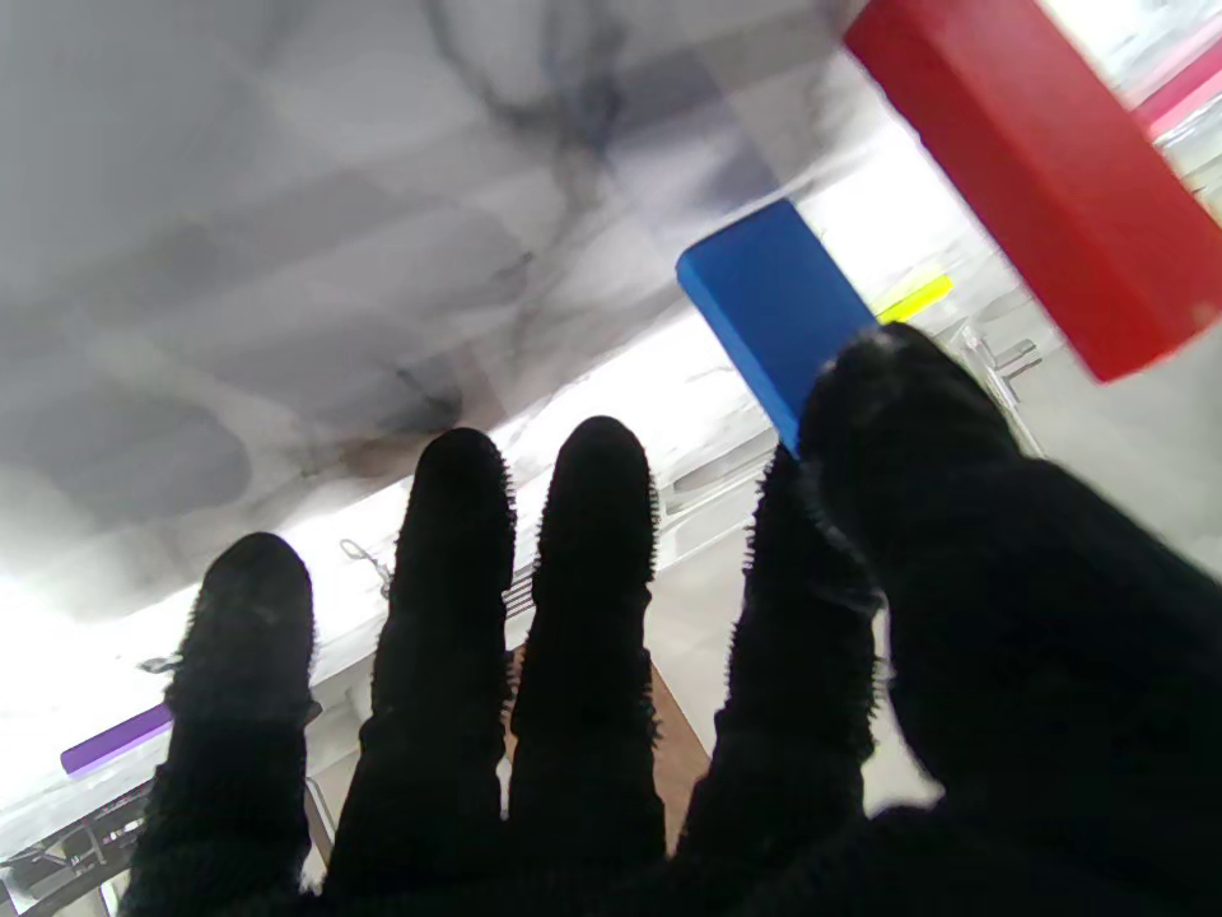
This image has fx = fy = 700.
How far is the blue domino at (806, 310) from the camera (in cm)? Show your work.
Physical size ≈ 2.2 cm
Opposite edges: (729, 360), (849, 283)
Size in pixels = sqrt((849 - 729)^2 + (360 - 283)^2) = 143 px
Distance = focal length * physical size / size in pixels = 700 * 2.2 / 143 = 10.8 cm
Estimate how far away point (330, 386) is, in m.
0.08
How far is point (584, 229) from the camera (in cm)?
8.0
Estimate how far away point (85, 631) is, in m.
0.12
